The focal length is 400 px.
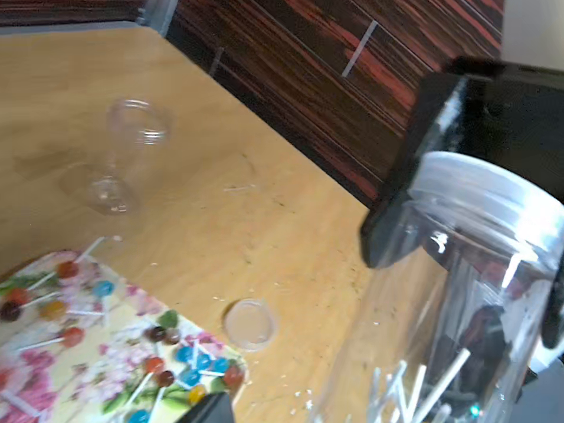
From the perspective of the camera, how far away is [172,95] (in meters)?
0.713

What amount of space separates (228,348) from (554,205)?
0.397 m

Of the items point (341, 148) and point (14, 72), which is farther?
point (341, 148)

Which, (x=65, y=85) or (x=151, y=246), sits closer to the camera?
(x=151, y=246)

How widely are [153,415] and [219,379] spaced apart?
6.1 cm

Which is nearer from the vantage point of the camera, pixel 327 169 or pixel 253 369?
pixel 253 369

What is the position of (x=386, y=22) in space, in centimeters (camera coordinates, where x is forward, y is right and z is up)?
(64.7, 17.7, 30.5)

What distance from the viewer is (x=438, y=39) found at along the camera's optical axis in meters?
0.615

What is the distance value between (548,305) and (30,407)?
1.274 feet

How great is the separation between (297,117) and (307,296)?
37.4 centimetres

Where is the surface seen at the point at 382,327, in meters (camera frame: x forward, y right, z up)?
(0.119, 0.031, -0.033)

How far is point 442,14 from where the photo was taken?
59.5 cm

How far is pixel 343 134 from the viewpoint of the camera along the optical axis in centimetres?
76.8

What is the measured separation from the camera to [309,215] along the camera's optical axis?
664 mm

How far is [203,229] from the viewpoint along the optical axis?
556mm

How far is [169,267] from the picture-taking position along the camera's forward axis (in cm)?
50.1

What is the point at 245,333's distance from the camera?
483 millimetres

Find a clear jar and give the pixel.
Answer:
(485, 259)
